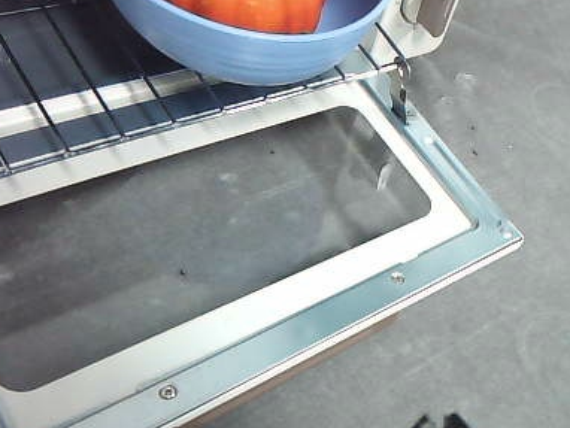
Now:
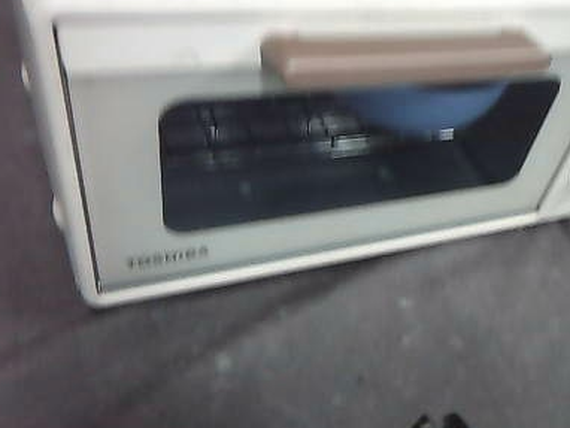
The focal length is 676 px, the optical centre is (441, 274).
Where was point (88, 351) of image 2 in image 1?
out of view
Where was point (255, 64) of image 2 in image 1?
out of view
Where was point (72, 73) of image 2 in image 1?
out of view
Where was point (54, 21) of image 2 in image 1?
out of view
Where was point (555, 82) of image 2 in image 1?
out of view
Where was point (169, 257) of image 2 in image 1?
out of view
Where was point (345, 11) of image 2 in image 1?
out of view
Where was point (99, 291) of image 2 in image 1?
out of view
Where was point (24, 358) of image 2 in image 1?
out of view
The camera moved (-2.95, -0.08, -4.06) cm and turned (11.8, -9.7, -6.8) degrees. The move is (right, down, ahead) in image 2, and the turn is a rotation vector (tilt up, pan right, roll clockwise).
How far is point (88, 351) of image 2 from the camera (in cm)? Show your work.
In image 1: out of view, so can't triangulate
Estimated depth: about 37.2 cm
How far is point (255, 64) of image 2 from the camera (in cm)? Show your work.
In image 1: out of view, so can't triangulate
Estimated depth: about 29.0 cm
